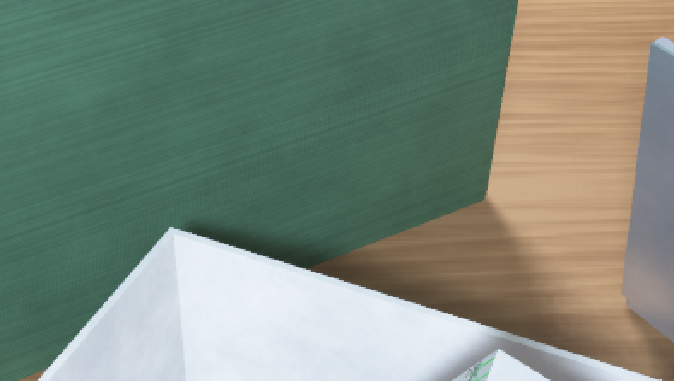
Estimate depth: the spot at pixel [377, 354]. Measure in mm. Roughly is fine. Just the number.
560

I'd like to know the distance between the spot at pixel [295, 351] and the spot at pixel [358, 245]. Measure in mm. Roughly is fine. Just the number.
176

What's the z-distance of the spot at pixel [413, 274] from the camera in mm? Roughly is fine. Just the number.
733

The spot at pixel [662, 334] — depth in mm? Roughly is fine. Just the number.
696

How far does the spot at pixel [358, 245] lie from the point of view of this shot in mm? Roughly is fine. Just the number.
750

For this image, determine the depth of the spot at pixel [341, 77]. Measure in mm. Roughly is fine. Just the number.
655

